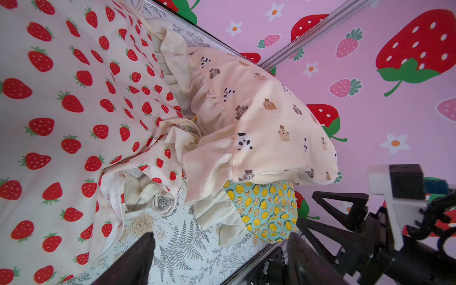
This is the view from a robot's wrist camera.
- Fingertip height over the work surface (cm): 26.7
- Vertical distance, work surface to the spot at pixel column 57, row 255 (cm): 7.7
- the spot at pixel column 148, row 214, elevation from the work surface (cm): 0.0
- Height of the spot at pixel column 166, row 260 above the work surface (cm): 0.0
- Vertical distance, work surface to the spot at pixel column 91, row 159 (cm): 11.3
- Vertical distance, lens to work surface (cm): 34.6
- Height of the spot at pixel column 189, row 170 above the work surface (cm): 10.4
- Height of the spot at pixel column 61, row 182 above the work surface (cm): 11.0
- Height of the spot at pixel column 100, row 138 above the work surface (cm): 11.9
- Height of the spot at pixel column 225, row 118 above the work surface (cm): 12.7
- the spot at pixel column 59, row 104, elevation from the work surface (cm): 13.5
